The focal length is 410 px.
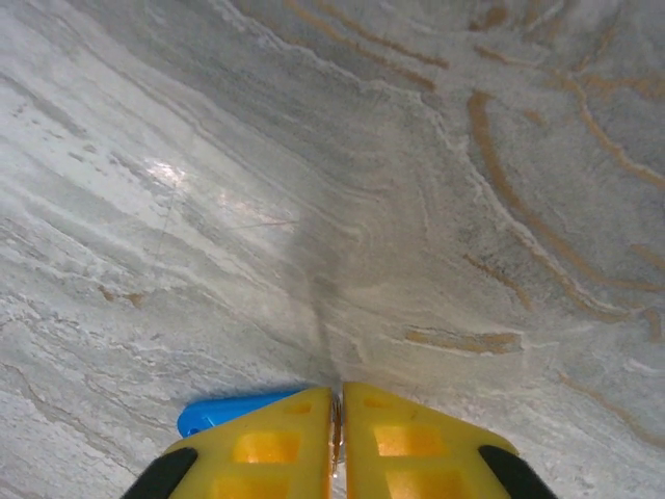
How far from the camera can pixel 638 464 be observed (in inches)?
3.73

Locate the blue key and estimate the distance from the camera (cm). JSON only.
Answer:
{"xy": [234, 409], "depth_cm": 10.5}

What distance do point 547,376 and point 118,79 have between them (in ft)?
0.346

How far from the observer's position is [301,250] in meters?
0.084

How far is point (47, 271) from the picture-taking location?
10.0 cm

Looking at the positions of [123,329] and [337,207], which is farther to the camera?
[123,329]

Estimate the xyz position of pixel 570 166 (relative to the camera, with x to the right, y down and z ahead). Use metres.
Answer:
(0.040, -0.014, 0.068)

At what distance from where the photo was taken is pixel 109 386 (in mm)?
116

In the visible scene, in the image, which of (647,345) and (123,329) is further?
(123,329)

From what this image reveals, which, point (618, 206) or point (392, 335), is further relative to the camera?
point (392, 335)

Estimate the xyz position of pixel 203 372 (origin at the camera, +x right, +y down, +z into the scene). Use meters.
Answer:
(-0.034, 0.032, 0.106)

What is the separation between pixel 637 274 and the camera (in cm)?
7.4

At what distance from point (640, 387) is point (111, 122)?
0.121m

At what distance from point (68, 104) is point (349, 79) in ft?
0.182

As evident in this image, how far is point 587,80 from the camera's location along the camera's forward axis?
6.2 centimetres

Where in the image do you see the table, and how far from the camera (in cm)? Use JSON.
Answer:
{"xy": [436, 156], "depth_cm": 7.1}

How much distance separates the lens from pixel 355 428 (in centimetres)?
6.9

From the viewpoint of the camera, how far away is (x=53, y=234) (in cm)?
9.4

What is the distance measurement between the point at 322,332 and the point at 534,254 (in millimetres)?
47
